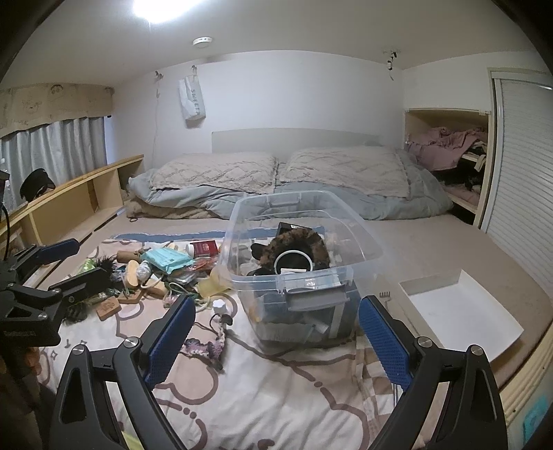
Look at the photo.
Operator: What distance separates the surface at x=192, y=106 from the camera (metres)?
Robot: 1.056
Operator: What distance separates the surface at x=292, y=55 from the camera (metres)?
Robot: 1.014
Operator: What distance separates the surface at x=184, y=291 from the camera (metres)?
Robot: 0.500
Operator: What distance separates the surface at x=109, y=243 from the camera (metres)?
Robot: 0.684
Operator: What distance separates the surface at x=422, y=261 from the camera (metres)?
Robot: 0.602
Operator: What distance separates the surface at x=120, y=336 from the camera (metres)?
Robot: 0.354
